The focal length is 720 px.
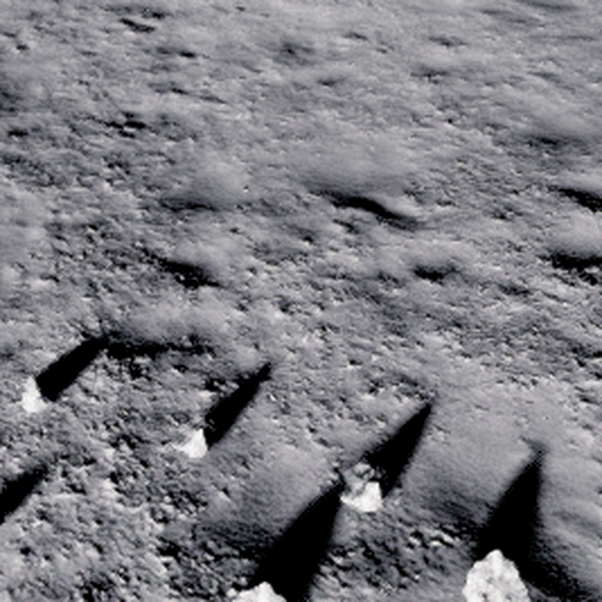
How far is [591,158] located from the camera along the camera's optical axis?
313 inches

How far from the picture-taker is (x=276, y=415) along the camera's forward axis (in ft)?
18.7

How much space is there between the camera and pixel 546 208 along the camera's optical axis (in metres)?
7.36

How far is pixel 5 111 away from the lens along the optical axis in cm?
977

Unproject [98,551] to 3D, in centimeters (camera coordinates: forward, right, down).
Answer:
(495, -139, 171)

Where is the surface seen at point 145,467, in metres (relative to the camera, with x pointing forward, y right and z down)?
(5.42, -1.17, 1.25)

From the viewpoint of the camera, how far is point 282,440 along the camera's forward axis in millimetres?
5506

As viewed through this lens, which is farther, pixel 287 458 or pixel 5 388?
pixel 5 388

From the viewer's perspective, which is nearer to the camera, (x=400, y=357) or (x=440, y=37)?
(x=400, y=357)

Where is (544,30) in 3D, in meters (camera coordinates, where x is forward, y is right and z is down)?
(10.42, 3.51, -3.92)

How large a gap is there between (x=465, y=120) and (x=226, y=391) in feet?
15.9

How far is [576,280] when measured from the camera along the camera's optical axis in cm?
656

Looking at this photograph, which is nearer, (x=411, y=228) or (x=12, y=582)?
(x=12, y=582)

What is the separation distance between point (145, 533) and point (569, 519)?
2.87 meters

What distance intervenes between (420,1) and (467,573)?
9.65m

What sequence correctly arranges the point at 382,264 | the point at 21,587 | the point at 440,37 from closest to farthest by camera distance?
the point at 21,587
the point at 382,264
the point at 440,37

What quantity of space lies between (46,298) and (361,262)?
306 centimetres

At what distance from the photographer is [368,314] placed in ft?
21.1

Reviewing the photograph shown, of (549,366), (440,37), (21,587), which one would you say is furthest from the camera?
(440,37)

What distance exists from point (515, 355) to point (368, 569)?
7.30 ft

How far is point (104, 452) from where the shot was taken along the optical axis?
5.55m

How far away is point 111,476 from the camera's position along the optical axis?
538cm

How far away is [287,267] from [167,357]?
151 centimetres
